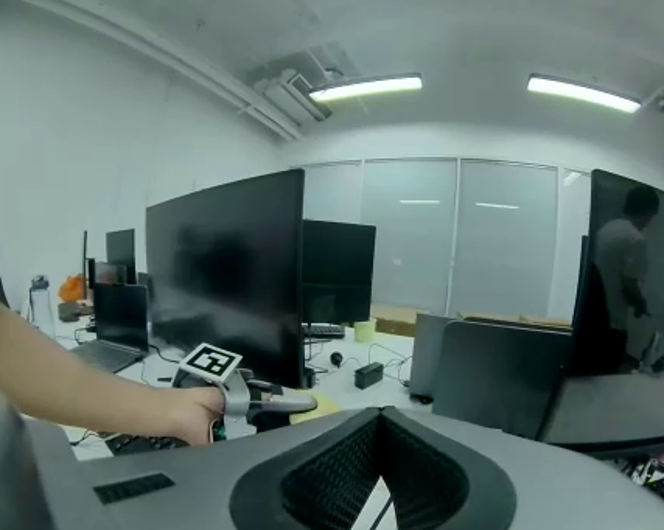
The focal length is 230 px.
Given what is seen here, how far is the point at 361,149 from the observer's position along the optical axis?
2912 mm

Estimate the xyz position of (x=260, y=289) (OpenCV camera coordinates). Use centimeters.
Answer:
(-11.3, 3.8, 37.4)

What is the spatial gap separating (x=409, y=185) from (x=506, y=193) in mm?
1118

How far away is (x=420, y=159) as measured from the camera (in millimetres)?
2563

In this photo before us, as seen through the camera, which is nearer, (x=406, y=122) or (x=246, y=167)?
(x=406, y=122)

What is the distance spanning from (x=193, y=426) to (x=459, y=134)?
3161 mm

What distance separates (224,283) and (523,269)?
9.079 feet

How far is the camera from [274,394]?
302 millimetres

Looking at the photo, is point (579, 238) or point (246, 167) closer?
point (579, 238)

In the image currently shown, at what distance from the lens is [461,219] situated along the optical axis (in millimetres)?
2356

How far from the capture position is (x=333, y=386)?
1.950ft

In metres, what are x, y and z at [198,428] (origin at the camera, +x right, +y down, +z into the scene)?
(-0.159, 0.173, 0.220)

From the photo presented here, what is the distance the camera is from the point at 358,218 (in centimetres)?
294.6

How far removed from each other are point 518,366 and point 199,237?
628 mm

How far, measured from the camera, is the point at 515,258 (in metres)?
2.070

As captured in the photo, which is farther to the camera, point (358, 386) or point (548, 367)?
point (358, 386)

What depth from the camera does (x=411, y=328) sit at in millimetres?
2127
